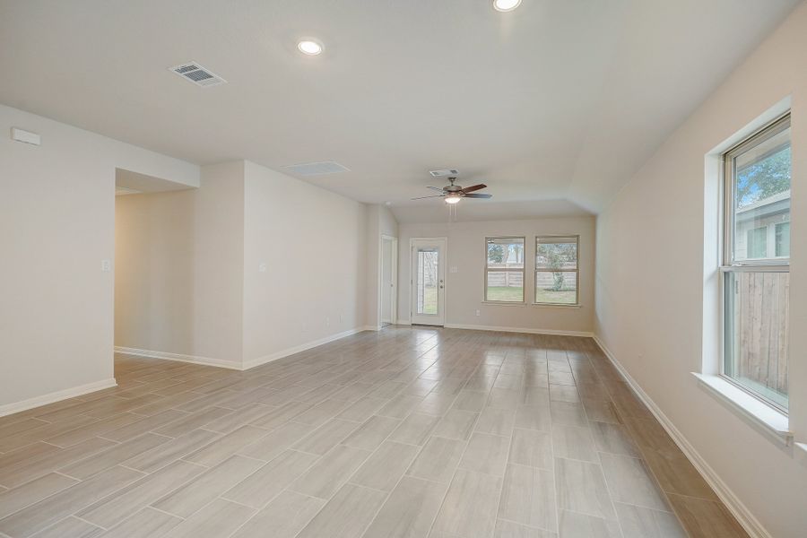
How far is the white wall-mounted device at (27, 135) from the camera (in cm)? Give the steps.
Endpoints: (11, 133), (40, 141)
Real size ≈ 27.4 cm
Apparent size = sqrt((40 - 11)^2 + (141 - 133)^2) = 30 px
Focal length ≈ 370 px
Depth = focal length * real size / apparent size = 370 * 27.4 / 30 = 337.9 cm
